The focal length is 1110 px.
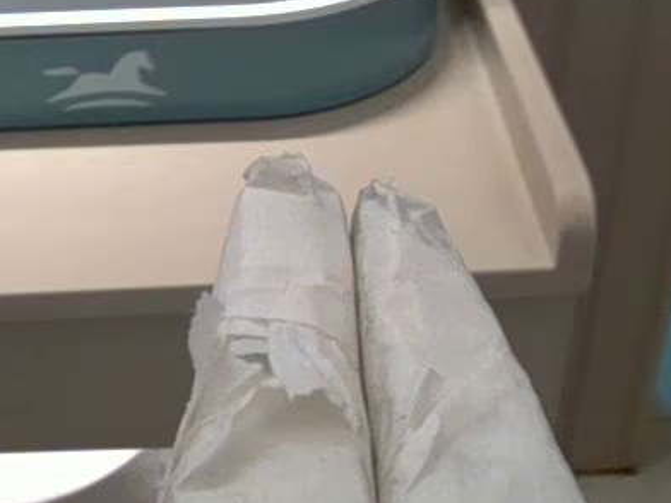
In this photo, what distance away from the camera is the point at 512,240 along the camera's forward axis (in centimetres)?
47.1

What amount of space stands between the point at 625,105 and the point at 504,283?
0.793m

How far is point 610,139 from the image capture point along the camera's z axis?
3.994 feet

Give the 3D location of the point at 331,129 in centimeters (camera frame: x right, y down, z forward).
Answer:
(-0.3, -5.8, 54.5)

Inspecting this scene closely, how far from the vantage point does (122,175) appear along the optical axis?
51.7cm

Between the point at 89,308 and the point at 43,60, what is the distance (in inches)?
5.53

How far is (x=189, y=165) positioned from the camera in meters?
0.522

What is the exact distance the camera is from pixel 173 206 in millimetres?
495

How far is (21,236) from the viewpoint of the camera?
479 mm

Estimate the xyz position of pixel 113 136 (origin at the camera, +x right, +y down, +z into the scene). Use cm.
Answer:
(-10.9, -5.6, 54.6)

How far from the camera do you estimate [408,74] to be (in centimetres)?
58.2

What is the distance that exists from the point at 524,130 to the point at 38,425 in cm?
25.3

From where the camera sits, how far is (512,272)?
0.455 meters

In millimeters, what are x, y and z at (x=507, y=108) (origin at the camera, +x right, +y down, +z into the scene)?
(79, -66, 539)

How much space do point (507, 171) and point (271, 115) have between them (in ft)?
0.388

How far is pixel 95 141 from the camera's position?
541 millimetres
